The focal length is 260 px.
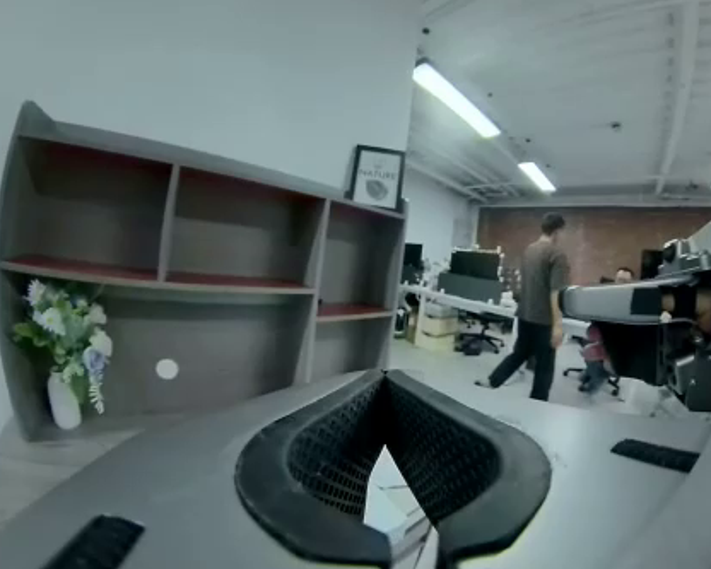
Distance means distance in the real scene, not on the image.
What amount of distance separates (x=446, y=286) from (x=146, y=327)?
2898 millimetres

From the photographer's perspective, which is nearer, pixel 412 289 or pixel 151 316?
pixel 151 316

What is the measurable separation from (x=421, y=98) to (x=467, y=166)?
1743 mm

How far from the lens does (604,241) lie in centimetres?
345.9

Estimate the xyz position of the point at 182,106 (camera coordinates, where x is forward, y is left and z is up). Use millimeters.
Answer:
(435, 395, 374)

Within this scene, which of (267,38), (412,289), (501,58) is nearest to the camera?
(267,38)

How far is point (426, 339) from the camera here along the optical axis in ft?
10.92

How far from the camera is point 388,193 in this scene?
0.71 m

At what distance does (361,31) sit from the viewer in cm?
62.0

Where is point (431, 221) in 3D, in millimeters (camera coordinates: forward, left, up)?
(4667, -1447, 1189)

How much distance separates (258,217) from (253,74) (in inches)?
14.49

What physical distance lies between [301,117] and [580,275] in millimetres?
5435

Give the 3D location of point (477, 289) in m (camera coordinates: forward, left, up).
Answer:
(2.606, -1.302, -0.081)

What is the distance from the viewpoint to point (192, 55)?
406mm

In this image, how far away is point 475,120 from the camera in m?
1.87

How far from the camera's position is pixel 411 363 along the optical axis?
111.55 inches

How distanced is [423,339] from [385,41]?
10.548 ft

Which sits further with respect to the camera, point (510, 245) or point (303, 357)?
point (510, 245)

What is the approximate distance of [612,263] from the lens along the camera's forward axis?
3.36 m

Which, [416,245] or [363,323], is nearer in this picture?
[363,323]

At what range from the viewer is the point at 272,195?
0.58m

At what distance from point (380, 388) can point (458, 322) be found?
152.76 inches

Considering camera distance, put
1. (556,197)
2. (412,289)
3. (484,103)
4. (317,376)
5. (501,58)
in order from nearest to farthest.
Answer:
(317,376) → (501,58) → (484,103) → (412,289) → (556,197)
